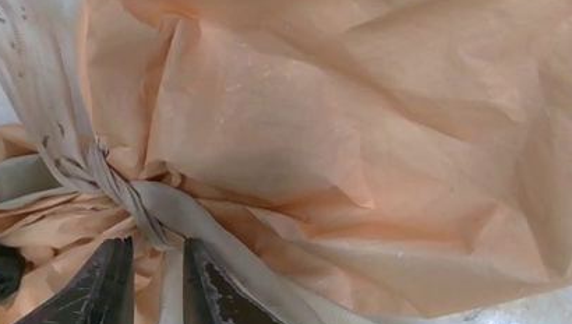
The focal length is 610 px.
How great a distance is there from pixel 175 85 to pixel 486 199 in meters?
0.07

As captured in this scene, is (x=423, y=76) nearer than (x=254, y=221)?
Yes

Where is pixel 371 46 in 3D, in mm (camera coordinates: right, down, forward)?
(16, -23, 124)

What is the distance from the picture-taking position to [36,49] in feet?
0.52

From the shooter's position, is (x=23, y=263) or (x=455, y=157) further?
(x=23, y=263)

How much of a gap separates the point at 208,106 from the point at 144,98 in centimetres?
1.7

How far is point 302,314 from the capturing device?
16.0cm

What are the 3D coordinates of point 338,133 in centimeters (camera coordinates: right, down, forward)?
(1.1, -0.6, 13.6)

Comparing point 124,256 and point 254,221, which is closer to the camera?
point 124,256

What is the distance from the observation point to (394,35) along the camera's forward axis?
12.2cm

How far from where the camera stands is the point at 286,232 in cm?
14.4

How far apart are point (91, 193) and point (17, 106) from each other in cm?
3.1

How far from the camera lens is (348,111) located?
5.30 inches

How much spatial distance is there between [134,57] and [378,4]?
0.179 feet

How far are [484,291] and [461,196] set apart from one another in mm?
20

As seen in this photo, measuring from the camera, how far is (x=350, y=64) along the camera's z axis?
0.423ft

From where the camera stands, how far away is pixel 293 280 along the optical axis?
0.15 metres

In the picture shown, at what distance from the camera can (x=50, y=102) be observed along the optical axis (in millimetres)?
154

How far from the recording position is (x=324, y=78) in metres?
0.13

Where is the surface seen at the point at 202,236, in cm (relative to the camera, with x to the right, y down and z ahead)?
(-2.1, 1.8, 14.7)

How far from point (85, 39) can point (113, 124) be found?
0.071 feet
